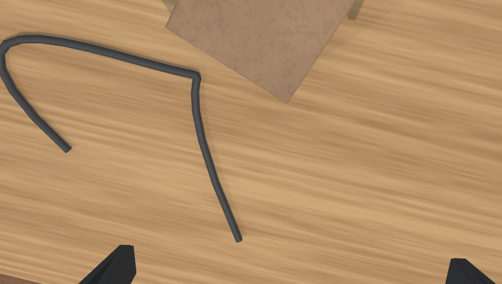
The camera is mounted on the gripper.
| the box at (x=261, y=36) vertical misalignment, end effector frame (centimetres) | 6.9 up |
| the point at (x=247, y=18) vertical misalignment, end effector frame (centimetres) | 7.8 up |
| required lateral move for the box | left |
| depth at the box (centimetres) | 18.0 |
